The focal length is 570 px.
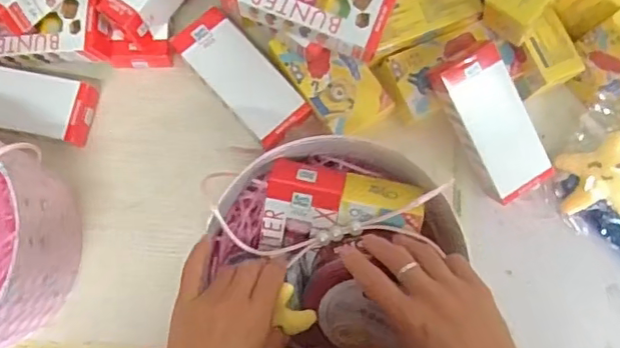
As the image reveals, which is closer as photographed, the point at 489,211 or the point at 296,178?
the point at 296,178

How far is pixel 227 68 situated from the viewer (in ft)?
1.99

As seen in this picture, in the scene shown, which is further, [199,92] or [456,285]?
[199,92]

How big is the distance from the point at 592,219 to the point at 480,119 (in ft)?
0.56

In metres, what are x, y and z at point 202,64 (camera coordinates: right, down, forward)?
(-0.113, -0.116, 0.602)

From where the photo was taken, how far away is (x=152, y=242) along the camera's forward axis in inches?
24.12

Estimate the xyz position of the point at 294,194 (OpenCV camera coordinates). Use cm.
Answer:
(-1.3, 1.7, 49.3)

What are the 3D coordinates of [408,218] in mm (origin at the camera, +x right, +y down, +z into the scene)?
(83, 37, 488)

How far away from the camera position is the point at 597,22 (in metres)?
0.56

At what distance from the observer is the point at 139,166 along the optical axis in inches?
24.73

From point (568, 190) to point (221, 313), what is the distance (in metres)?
0.39

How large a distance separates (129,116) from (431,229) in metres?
0.35

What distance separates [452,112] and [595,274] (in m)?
0.23

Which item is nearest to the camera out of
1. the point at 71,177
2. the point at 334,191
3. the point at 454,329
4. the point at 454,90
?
the point at 454,329

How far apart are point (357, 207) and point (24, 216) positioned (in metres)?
0.28

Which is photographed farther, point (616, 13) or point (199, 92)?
point (199, 92)

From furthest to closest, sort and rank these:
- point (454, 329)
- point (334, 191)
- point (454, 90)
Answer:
1. point (454, 90)
2. point (334, 191)
3. point (454, 329)

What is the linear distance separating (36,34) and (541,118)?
56.1cm

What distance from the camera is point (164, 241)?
2.017 feet

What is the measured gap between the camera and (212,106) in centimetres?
64.6

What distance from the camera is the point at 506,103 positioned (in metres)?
0.57

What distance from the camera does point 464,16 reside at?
597 millimetres

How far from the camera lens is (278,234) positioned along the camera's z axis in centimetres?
51.5
